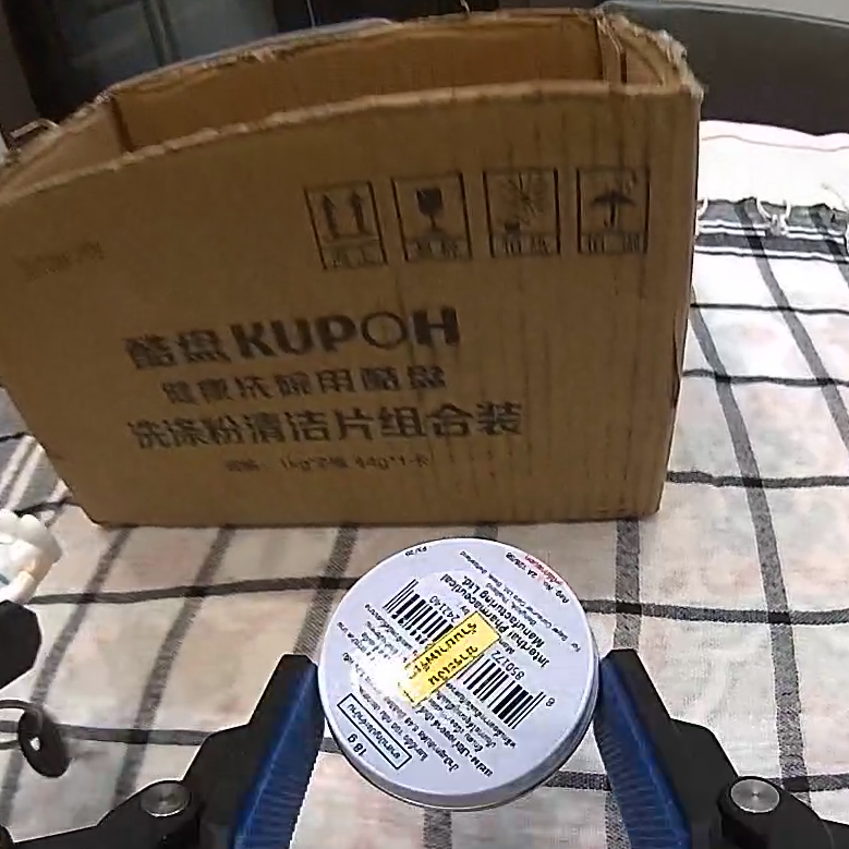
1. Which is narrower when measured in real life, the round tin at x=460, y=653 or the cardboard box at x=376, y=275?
The round tin.
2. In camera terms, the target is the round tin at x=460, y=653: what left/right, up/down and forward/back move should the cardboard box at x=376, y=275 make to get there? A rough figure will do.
Right by 2 cm, then down by 8 cm, then back by 5 cm.
